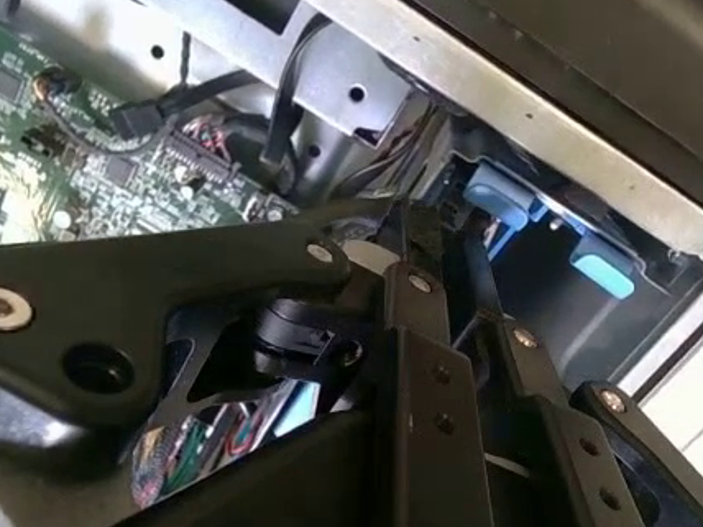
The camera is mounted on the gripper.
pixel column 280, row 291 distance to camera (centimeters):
10
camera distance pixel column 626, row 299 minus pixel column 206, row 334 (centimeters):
9
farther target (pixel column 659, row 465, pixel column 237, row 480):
pixel column 659, row 465
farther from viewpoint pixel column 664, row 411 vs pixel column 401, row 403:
pixel column 664, row 411
